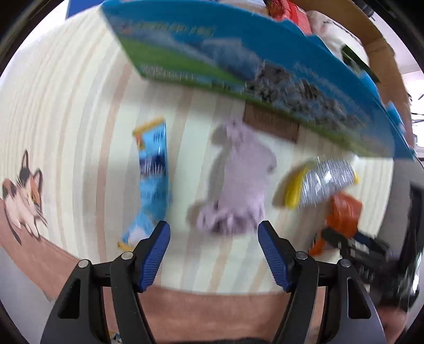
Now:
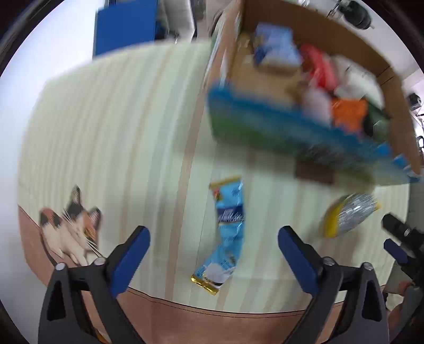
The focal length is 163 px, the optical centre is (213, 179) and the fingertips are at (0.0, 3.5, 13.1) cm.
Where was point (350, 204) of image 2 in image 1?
[320, 171]
